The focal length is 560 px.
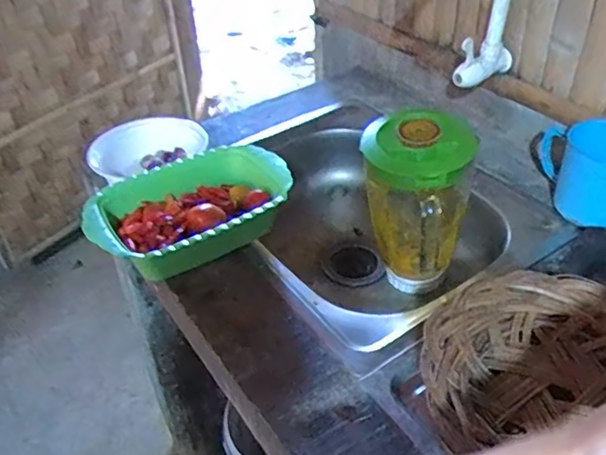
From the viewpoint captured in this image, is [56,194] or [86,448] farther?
[56,194]

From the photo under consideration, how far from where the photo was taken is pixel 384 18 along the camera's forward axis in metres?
1.077

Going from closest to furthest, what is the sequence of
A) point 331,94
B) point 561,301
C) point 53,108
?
point 561,301, point 331,94, point 53,108

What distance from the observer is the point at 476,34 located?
3.003ft

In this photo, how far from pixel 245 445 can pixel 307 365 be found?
62.9 cm

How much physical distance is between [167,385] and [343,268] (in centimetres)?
51.6

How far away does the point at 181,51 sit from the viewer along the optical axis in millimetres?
1989

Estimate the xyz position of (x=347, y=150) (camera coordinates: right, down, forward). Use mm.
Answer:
(82, -141, 1032)

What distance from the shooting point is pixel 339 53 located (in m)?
1.211

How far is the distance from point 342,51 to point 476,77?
42.4cm

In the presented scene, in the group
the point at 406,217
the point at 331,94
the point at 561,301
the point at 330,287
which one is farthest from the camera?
the point at 331,94

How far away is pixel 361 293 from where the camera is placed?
87.6 centimetres

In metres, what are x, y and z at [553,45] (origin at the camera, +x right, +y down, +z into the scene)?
(0.363, -0.264, 0.816)

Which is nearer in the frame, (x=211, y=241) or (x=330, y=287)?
(x=211, y=241)

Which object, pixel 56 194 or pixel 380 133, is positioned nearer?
pixel 380 133

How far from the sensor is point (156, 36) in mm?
1909

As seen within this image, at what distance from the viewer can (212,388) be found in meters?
1.250

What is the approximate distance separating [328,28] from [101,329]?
1222 millimetres

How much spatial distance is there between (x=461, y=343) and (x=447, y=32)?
2.069 feet

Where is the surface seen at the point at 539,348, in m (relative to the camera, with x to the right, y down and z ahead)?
(0.231, 0.118, 0.548)

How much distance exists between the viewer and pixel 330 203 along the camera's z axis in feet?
3.436

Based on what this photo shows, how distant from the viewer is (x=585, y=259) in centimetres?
68.7

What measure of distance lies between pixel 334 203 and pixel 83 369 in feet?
3.714
